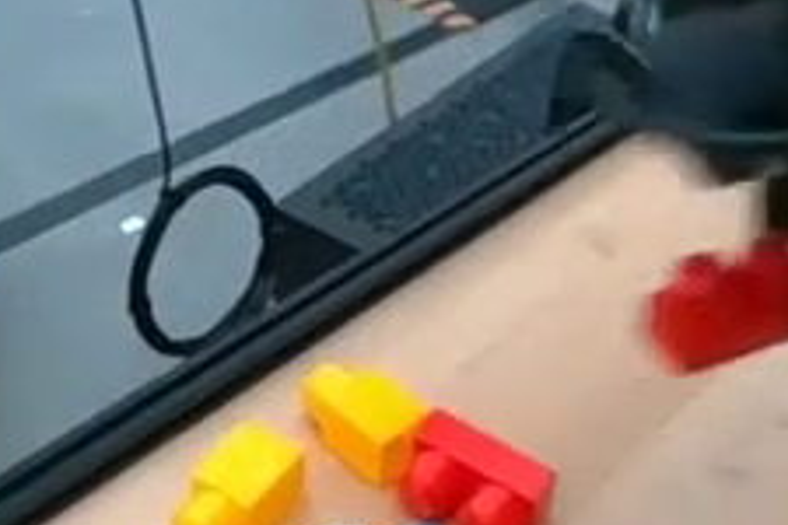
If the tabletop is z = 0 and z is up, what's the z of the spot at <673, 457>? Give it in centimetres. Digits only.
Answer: 0.0
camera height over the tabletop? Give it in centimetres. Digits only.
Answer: 39.0
